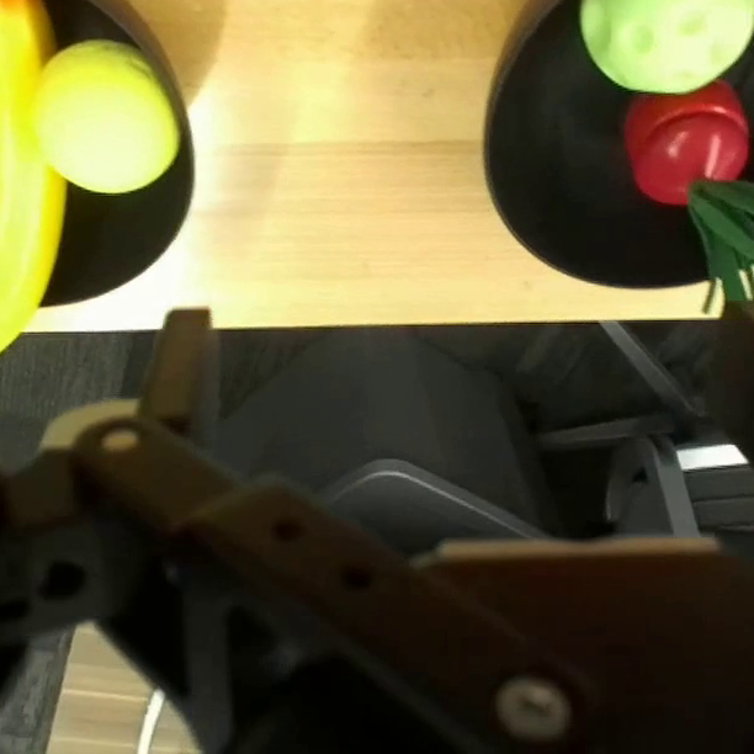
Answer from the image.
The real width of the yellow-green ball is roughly 4.9cm.
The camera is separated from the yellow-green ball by 33.1cm.
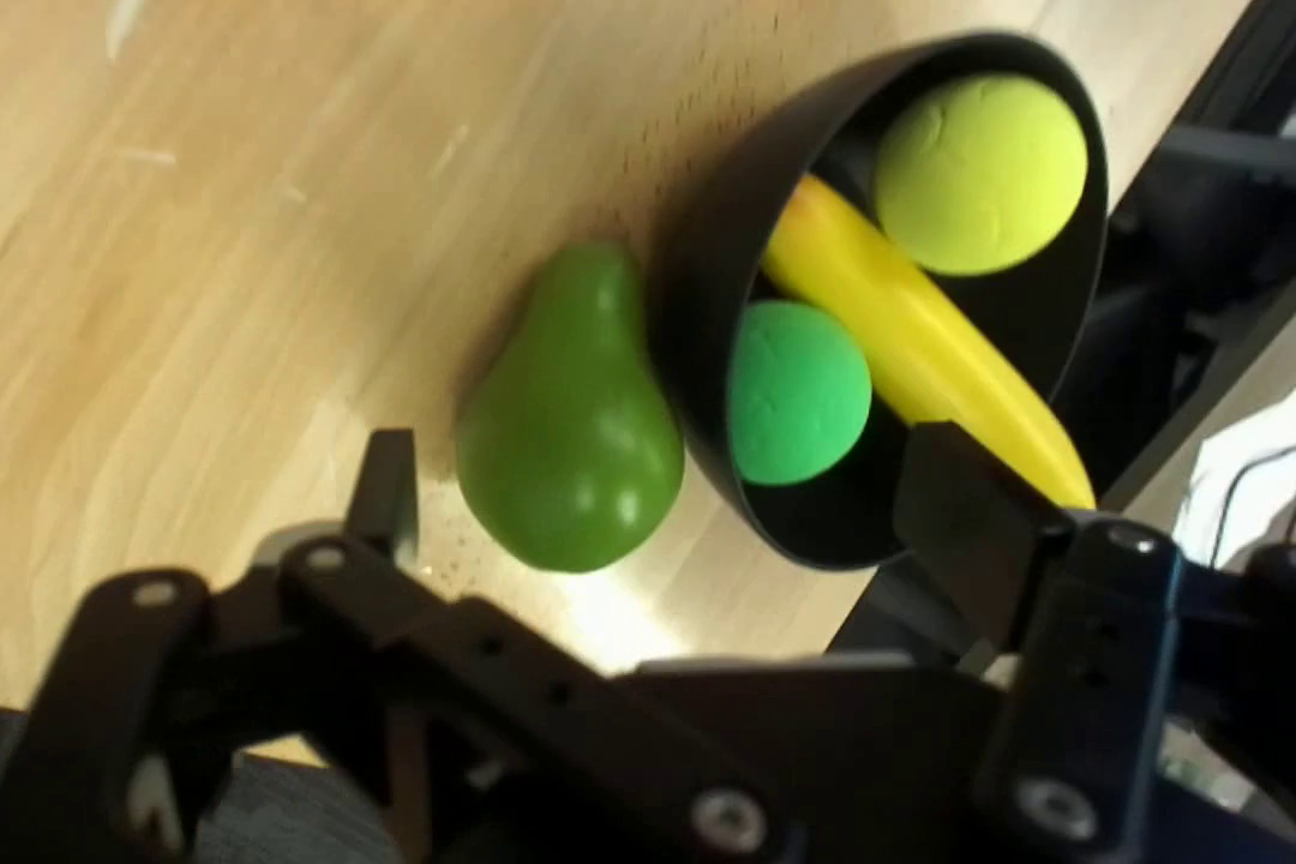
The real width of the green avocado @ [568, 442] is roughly 6.2cm.
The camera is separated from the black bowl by 30.0cm.
